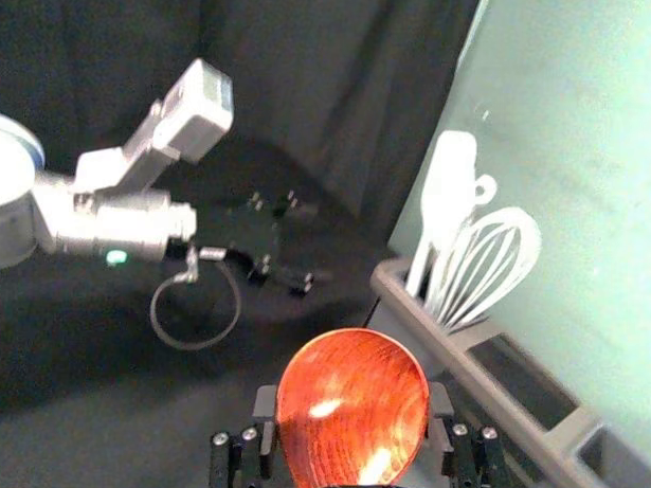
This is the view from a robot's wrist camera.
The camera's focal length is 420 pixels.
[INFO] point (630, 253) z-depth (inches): 26.2
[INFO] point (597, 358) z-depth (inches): 28.6
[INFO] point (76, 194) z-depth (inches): 11.1
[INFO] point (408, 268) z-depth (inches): 12.5
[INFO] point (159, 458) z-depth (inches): 12.3
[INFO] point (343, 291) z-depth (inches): 21.1
